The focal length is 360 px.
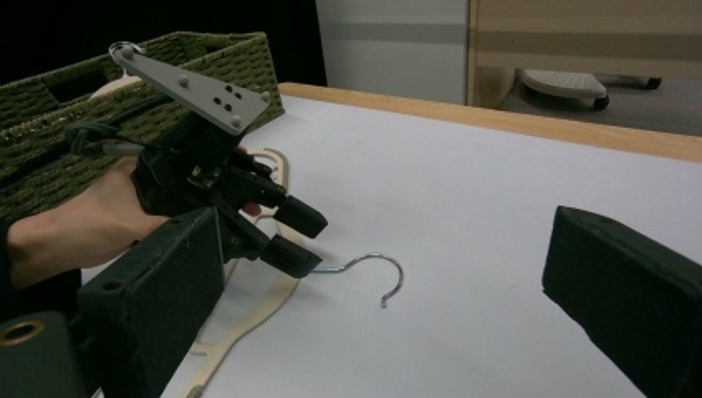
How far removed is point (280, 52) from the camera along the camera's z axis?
1415mm

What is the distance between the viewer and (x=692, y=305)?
0.198 feet

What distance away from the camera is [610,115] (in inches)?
60.67

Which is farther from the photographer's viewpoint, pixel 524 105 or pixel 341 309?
pixel 524 105

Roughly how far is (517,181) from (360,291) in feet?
0.632

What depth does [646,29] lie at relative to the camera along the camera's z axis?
1.072 m

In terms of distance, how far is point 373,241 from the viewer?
0.313m

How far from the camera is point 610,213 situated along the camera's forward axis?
0.296 m

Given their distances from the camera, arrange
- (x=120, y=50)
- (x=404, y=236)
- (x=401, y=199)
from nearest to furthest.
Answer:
(x=120, y=50)
(x=404, y=236)
(x=401, y=199)

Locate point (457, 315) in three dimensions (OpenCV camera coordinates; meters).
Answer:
(0.074, 0.079, 0.243)

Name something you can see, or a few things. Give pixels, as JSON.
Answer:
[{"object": "hanger", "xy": [249, 319]}]

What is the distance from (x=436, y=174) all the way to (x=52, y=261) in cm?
32.6

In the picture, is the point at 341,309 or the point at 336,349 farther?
the point at 341,309

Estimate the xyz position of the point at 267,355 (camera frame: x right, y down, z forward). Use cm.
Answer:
(-5.5, 10.4, 24.1)

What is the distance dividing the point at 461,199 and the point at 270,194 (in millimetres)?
177

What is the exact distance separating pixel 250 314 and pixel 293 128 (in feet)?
1.048

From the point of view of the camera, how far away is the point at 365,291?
0.893 ft

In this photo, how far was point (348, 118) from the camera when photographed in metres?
0.523
